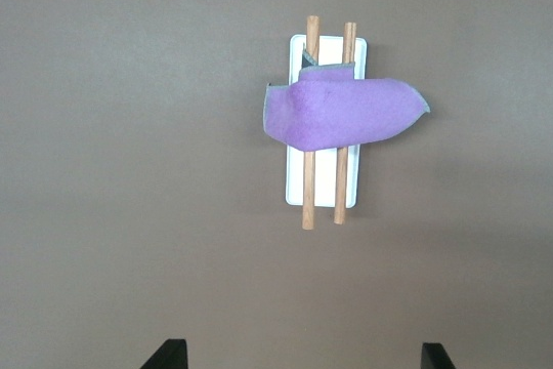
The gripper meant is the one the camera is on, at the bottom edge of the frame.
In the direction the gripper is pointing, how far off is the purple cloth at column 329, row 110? around 29.2 cm
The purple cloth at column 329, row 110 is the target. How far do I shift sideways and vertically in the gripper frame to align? 0.8 cm right / 15.3 cm up
